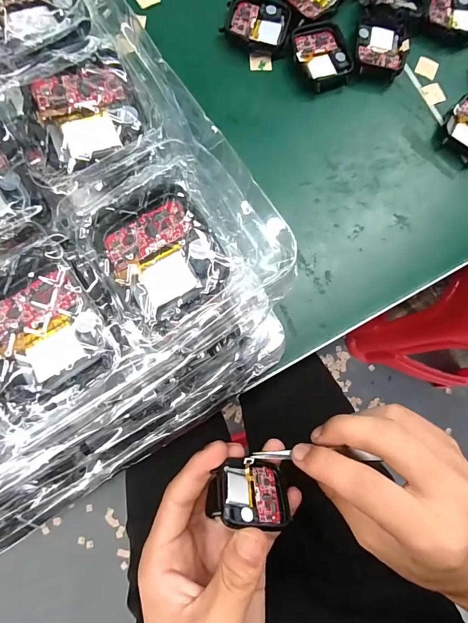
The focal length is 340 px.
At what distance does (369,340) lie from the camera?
0.906 m

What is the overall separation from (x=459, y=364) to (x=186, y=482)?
3.635 feet

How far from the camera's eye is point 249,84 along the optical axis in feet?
0.780

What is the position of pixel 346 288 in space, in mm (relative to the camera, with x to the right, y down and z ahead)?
(74, -15, 220)

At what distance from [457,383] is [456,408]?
6.99 inches

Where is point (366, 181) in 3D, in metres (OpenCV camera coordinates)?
(0.092, -0.090, 0.232)

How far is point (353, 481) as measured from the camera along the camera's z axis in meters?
0.172

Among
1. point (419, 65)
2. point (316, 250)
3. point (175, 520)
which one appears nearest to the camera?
point (175, 520)

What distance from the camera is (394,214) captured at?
230 millimetres

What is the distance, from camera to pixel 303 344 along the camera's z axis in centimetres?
21.5

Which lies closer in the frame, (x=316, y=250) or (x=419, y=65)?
(x=316, y=250)

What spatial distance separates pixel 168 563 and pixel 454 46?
407 millimetres

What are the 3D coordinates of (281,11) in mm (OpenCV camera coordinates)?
(34, -212, 237)

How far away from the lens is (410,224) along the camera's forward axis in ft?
0.755

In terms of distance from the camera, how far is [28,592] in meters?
0.774

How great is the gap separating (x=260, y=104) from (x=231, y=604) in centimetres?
30.2

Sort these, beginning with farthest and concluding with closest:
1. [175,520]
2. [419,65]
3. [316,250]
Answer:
[419,65] > [316,250] > [175,520]

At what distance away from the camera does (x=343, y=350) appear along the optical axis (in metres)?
0.956

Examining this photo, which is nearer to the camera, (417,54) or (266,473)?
(266,473)

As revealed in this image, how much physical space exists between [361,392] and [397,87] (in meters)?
0.842

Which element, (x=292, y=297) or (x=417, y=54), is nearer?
(x=292, y=297)

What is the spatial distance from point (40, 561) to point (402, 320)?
1.019 m

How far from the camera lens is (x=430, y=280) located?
0.221 meters
